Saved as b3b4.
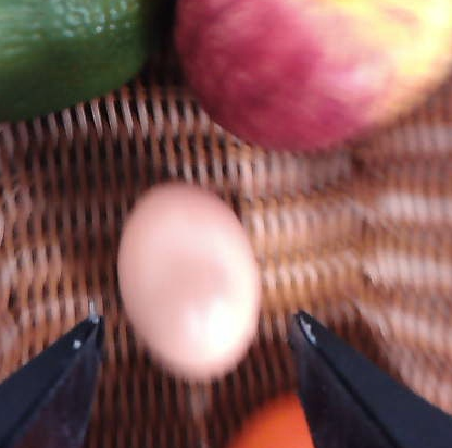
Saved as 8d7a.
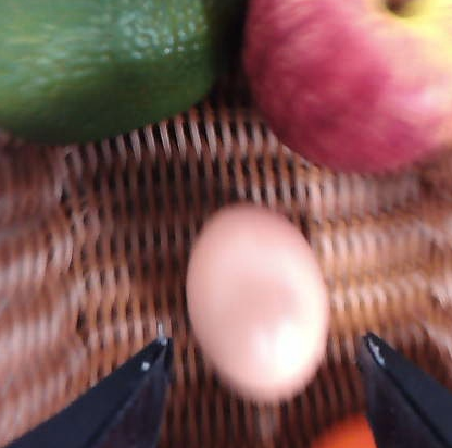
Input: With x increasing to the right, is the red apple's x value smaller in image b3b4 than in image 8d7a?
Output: yes
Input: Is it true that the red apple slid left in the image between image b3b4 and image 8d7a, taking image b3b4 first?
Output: no
